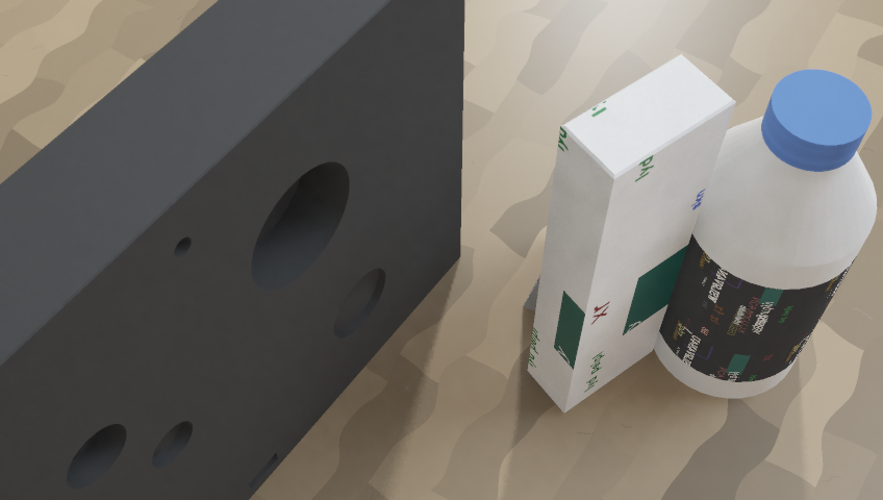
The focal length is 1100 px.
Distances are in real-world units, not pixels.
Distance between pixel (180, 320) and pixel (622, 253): 14 cm
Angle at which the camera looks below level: 57 degrees
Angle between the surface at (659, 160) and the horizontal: 90 degrees
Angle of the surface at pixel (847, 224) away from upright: 32 degrees
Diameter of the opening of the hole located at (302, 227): 5 cm
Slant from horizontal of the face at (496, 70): 0 degrees
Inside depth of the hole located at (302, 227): 2 cm
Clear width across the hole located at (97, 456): 2 cm
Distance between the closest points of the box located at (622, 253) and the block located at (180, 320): 5 cm
